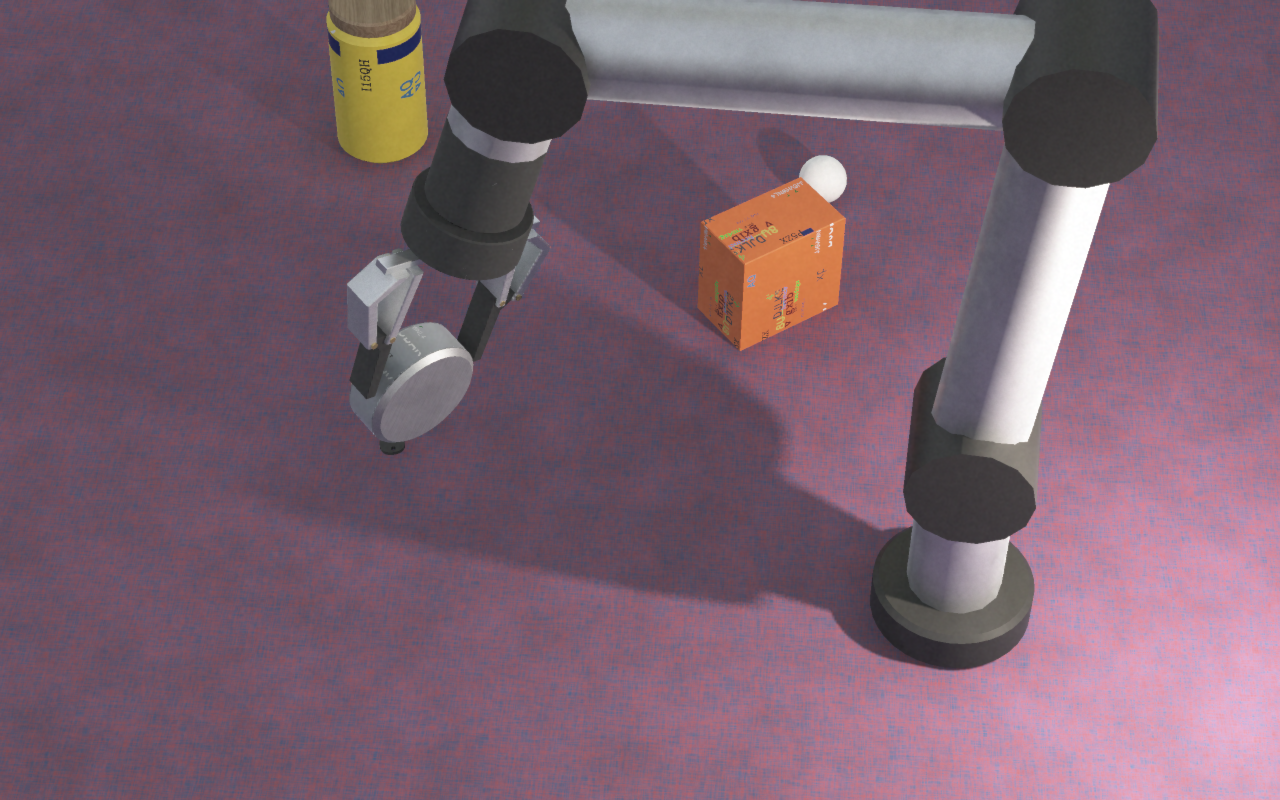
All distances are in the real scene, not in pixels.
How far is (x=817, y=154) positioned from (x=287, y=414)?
0.522 metres

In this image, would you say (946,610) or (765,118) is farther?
(765,118)

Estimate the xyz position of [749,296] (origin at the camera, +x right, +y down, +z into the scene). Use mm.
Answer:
(84, -80, 1964)

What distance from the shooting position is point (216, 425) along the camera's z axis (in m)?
1.942

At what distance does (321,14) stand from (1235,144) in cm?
81.5

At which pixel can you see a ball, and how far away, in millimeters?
(825, 176), 2096 millimeters

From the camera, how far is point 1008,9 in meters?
2.311

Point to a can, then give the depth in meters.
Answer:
(416, 384), 1.709 meters

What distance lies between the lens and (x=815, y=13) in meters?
1.486

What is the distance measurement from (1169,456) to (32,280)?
0.909 meters

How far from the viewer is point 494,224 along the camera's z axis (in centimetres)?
160.8

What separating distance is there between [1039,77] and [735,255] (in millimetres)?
552

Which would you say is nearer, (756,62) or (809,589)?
(756,62)

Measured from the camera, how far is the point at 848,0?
2.318 m

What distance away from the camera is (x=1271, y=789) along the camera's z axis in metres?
1.718

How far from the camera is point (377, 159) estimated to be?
2.144m

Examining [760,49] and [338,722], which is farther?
[338,722]

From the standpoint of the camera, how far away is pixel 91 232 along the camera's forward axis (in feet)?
6.863

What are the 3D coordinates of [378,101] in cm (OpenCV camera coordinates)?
(-21.5, -24.6, 209.9)
